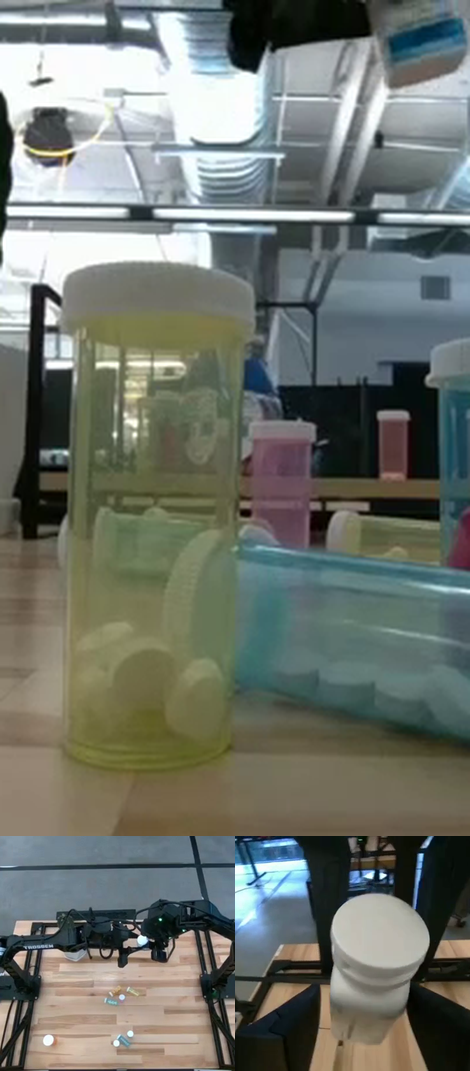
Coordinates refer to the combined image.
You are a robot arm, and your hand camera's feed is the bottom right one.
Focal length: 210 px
Based on the wrist camera, what up or down move of the end effector aligns it with the white bottle at <377, 969> (centimetres)?
Answer: Up 2.6cm
Tell me the distance from the viewpoint to the white bottle at <377, 969>. Answer in centimetres.
Answer: ~7.2cm
